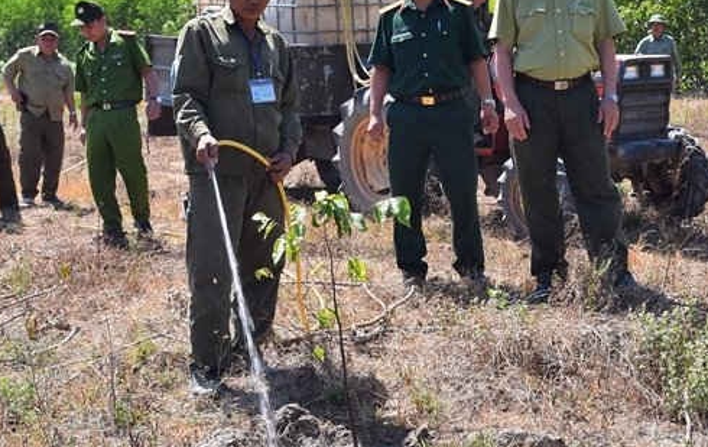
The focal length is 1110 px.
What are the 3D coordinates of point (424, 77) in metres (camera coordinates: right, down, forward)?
(0.37, -0.78, 5.94)

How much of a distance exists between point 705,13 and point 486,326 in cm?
1709

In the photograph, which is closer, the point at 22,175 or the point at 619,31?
the point at 619,31

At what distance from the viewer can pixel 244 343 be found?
5081 mm

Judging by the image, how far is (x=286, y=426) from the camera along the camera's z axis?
4151 mm

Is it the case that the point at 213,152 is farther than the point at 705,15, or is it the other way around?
the point at 705,15

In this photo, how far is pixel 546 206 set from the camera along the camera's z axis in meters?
5.88

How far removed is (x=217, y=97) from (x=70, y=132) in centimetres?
1357

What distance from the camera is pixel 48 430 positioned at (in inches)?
167

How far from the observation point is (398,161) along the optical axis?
615 cm

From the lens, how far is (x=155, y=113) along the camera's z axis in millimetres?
8053

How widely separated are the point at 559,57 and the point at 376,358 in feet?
5.79

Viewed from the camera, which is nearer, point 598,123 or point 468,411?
point 468,411

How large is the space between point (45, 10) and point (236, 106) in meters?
44.1

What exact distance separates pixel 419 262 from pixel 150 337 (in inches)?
65.2

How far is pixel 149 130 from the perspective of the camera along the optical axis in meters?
8.90

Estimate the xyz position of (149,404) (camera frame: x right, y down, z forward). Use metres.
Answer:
(-0.85, 0.75, 4.62)

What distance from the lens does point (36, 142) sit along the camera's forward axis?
1048cm

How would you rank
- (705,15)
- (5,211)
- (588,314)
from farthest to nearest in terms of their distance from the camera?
(705,15)
(5,211)
(588,314)

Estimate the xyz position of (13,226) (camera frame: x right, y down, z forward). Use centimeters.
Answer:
(-284, 3, 916)

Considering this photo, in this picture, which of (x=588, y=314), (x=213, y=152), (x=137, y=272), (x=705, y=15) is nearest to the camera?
(x=213, y=152)

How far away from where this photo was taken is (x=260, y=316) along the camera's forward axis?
5.12 m

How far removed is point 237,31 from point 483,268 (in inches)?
88.7
